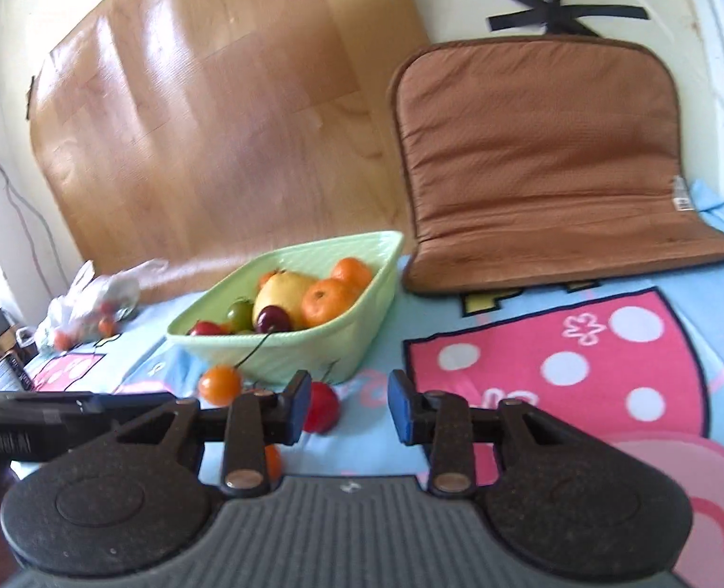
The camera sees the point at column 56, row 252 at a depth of 23.5 in.
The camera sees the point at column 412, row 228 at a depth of 16.5 in.
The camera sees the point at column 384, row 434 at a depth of 7.0 in.
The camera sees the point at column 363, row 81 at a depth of 13.4 in.
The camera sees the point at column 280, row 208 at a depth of 17.8 in.
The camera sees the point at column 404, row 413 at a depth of 4.1 in.
